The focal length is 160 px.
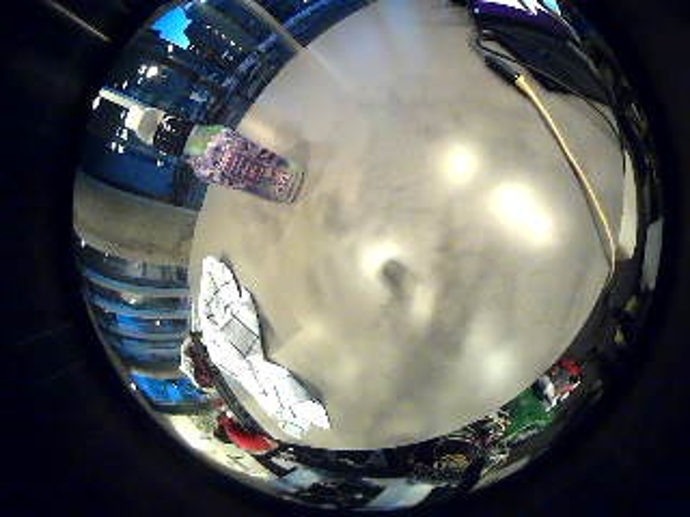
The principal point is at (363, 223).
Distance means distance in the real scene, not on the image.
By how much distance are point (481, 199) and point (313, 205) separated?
19.9 cm

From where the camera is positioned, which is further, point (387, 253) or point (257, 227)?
point (257, 227)

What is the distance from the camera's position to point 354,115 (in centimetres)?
21.9

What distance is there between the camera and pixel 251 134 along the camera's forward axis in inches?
14.57

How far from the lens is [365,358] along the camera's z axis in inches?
5.77

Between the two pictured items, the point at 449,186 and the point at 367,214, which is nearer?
the point at 449,186

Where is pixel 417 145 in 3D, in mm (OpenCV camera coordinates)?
(57, -80, 172)

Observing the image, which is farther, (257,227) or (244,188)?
(257,227)

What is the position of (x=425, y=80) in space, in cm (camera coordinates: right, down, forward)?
(8.6, -19.7, 18.4)

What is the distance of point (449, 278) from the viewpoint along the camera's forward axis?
13.4 centimetres

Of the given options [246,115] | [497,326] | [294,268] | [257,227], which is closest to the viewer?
[497,326]

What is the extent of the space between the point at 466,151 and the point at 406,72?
17.6 centimetres

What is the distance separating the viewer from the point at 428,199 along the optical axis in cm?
15.7

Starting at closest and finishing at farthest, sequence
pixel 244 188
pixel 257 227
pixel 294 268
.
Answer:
pixel 244 188
pixel 294 268
pixel 257 227

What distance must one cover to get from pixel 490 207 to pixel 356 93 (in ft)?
0.84

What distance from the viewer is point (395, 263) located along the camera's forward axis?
0.516 ft

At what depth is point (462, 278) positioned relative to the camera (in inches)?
5.07

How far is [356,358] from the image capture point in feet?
0.49

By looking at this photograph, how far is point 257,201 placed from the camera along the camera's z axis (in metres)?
0.28

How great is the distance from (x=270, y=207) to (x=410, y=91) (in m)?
0.29

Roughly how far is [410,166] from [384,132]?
0.204 feet

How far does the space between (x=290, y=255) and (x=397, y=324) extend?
0.555ft

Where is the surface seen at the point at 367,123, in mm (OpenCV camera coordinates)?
(1, -126, 206)
